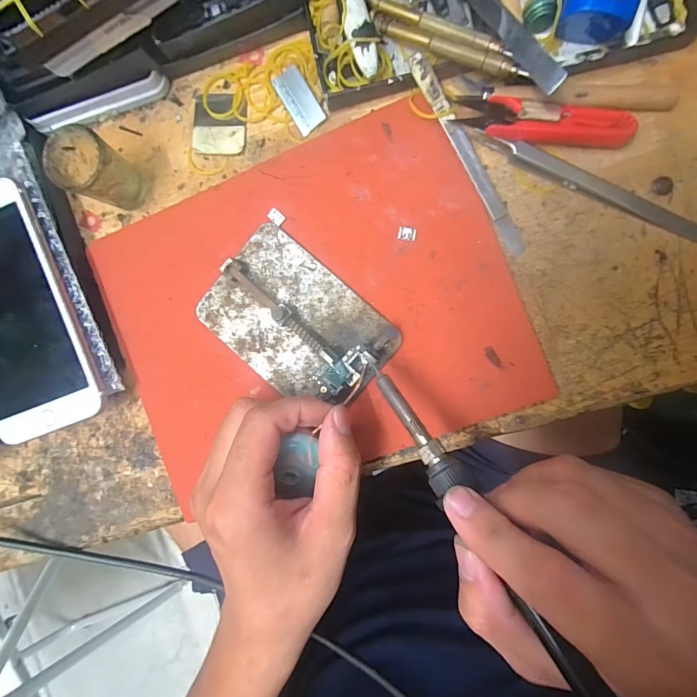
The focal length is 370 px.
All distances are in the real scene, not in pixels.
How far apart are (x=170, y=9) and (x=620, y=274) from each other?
0.300m

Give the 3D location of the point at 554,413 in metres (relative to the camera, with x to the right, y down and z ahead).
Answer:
(0.127, 0.040, 0.230)

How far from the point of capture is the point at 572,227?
225 millimetres

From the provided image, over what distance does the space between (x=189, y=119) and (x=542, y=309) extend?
0.260 meters

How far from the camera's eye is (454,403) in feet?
0.763

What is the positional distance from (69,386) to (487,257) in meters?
0.272

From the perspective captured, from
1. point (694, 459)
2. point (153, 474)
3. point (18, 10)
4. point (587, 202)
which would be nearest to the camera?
point (18, 10)

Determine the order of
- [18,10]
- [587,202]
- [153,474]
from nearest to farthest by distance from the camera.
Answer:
[18,10] → [587,202] → [153,474]

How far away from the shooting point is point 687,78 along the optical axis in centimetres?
21.5

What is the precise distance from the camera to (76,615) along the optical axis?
105.6cm

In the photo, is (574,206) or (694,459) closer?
(574,206)

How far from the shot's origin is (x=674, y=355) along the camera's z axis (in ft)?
0.725

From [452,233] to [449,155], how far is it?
1.80 inches

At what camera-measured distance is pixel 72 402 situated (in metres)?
0.233

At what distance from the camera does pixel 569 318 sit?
228mm

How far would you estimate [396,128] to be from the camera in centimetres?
22.9

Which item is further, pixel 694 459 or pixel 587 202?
pixel 694 459

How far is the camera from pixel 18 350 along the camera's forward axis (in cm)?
23.5

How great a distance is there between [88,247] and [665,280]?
370mm

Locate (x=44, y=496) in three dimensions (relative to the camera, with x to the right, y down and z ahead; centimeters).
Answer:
(-22.2, 10.8, 27.2)

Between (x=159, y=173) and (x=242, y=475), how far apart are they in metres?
0.209

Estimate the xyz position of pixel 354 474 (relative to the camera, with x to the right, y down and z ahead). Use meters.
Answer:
(0.003, 0.065, 0.193)

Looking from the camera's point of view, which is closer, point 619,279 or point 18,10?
point 18,10
